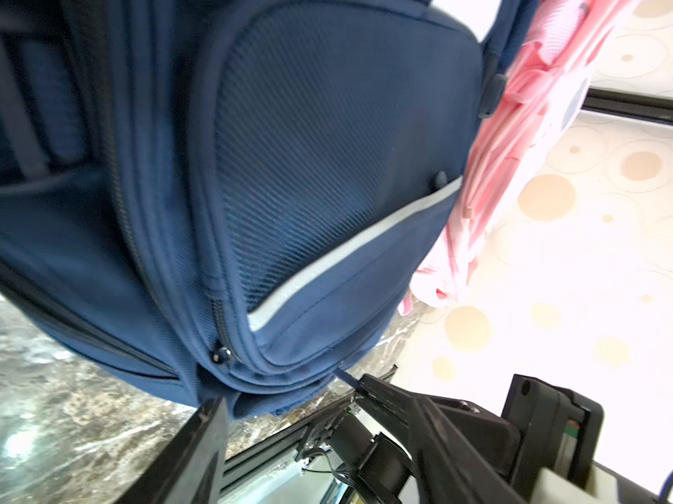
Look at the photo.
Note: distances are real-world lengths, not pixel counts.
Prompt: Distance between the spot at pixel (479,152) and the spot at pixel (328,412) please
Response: Approximately 15.8 in.

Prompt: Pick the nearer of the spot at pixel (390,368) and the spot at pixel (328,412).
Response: The spot at pixel (328,412).

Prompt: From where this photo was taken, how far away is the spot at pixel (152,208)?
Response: Approximately 3.0 in.

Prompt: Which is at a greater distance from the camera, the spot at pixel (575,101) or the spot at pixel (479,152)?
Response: The spot at pixel (575,101).

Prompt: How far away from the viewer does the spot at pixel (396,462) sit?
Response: Approximately 17.0 in.

